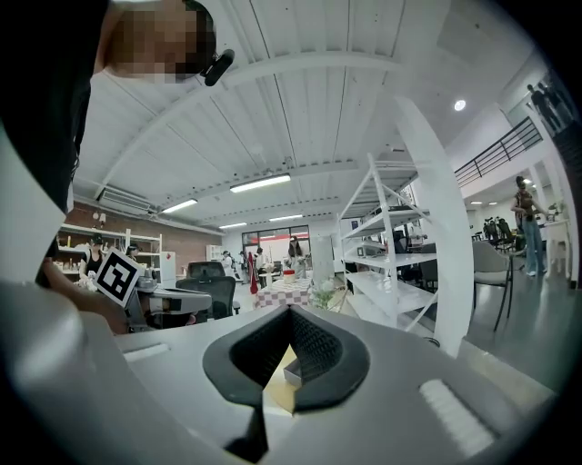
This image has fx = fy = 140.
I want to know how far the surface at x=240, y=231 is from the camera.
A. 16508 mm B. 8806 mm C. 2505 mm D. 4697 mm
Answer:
D. 4697 mm
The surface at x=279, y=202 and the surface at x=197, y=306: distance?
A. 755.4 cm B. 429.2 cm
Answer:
B. 429.2 cm
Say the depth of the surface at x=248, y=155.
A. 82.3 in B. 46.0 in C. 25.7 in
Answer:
A. 82.3 in
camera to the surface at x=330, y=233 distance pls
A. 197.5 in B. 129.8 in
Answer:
A. 197.5 in
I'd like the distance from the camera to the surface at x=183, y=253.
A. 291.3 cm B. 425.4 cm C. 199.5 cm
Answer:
B. 425.4 cm
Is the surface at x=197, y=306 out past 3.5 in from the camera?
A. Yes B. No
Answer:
A. Yes
